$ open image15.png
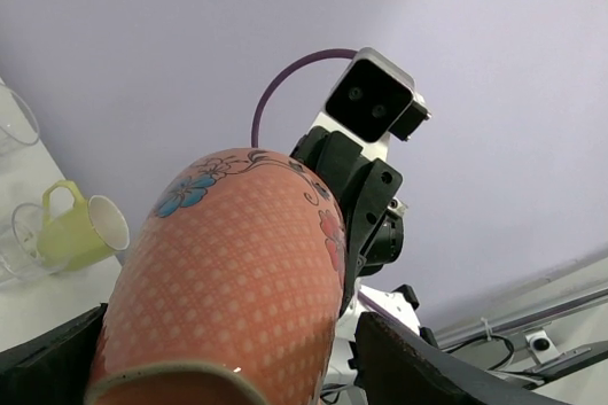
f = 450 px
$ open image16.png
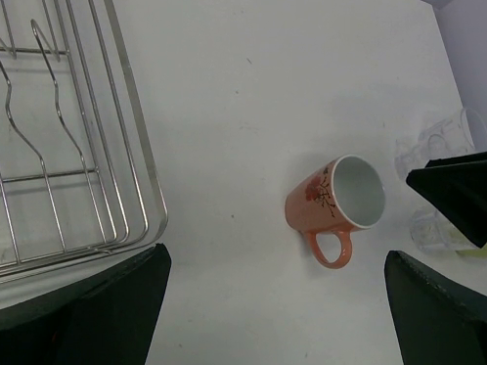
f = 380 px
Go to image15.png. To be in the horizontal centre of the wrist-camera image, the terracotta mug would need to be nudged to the right.
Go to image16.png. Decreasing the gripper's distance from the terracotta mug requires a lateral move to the right.
